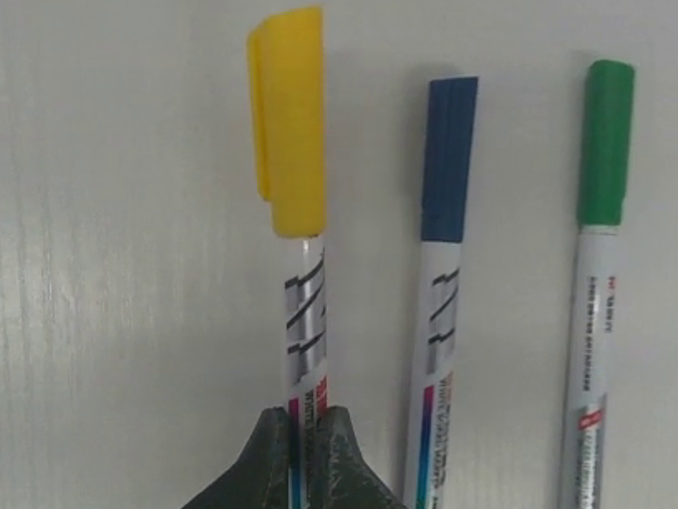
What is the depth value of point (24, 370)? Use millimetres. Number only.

146

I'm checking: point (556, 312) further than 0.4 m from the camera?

No

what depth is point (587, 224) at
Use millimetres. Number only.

171

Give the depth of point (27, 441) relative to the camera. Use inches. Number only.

6

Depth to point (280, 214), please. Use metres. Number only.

0.13

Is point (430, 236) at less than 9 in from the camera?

Yes

